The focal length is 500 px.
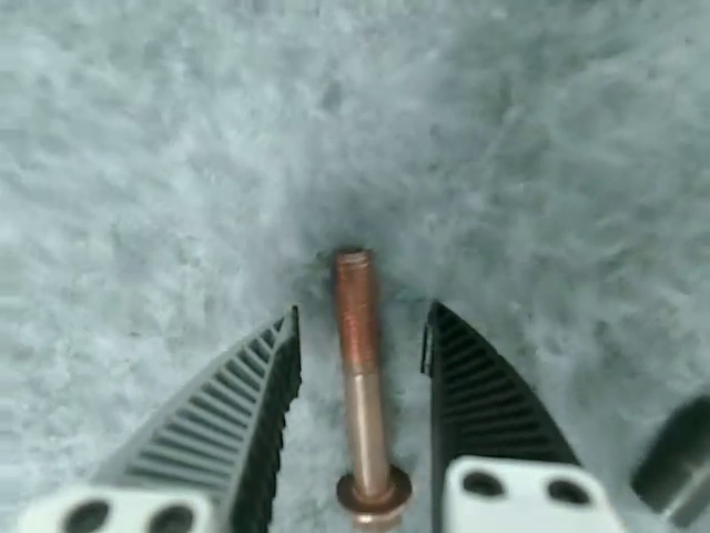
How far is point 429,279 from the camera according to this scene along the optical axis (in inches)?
5.14

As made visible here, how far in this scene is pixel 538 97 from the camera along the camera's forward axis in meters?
0.119

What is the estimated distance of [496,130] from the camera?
121mm

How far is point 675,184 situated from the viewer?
0.412 ft

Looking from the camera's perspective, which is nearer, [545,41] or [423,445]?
[545,41]

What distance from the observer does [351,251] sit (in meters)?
0.126

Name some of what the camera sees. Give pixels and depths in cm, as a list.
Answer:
- copper bolt [361,379]: 13.2 cm

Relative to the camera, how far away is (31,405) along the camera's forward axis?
5.41 inches

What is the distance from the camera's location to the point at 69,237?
125 millimetres

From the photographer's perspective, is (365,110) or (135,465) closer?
(135,465)

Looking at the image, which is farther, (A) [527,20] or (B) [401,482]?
(B) [401,482]

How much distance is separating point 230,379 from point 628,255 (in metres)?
0.104

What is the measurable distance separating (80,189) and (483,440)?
10.7 centimetres

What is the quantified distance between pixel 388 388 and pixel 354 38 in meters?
0.090

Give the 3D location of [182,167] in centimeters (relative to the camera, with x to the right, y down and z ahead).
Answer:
(-4.1, -2.5, 12.1)

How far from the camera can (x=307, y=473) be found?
147 mm

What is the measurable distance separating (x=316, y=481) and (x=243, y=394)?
0.063m

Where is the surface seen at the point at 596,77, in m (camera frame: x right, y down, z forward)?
(0.057, -0.045, 0.118)
